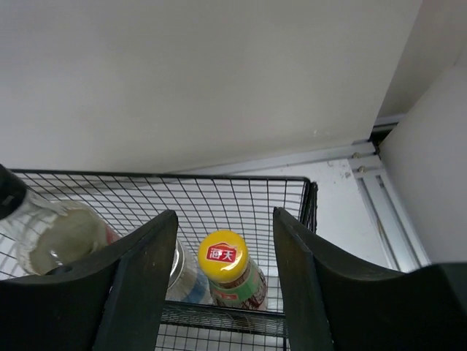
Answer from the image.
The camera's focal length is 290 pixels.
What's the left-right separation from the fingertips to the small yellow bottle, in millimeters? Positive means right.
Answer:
+7
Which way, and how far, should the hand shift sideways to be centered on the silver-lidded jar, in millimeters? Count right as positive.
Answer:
-36
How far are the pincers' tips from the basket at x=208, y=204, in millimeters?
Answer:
318
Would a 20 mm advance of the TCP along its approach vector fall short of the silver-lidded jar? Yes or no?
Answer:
No
